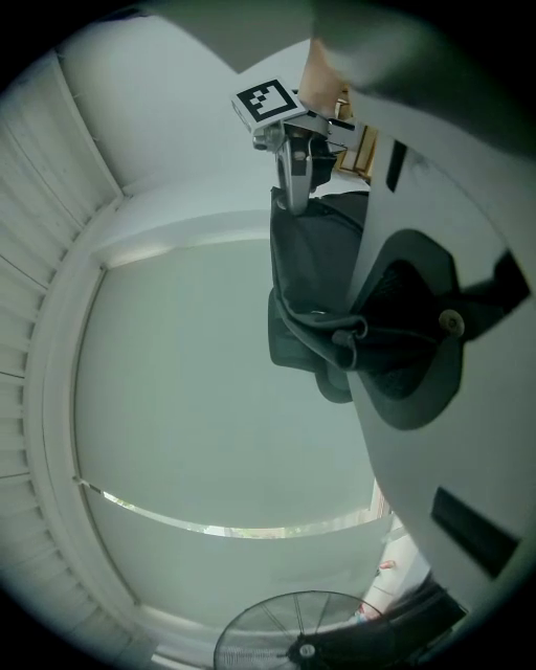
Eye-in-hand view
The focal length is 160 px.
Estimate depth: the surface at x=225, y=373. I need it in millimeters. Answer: 785
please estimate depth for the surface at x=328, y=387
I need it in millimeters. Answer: 470
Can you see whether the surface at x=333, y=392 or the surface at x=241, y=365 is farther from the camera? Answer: surface at x=241, y=365
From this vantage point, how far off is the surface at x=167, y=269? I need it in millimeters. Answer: 1020
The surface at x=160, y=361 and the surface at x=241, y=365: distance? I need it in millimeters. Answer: 478
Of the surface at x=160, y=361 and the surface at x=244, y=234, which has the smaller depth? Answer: surface at x=160, y=361
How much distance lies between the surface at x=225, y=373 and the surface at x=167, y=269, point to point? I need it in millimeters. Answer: 891
